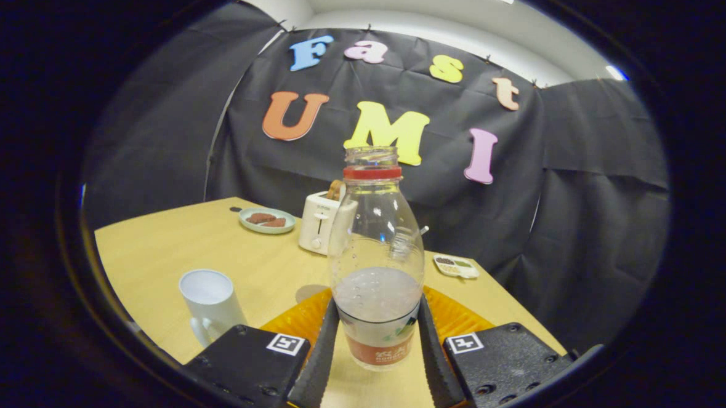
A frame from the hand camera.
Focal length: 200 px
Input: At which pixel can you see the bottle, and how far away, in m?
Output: (376, 271), 0.092 meters
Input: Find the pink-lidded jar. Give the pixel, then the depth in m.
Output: This image doesn't seem to have a pink-lidded jar in it.
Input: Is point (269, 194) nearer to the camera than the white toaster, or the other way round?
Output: The white toaster.
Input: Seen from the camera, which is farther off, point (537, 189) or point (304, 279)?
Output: Point (537, 189).
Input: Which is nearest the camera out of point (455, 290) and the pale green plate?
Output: Point (455, 290).
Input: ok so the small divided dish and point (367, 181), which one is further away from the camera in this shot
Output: The small divided dish.
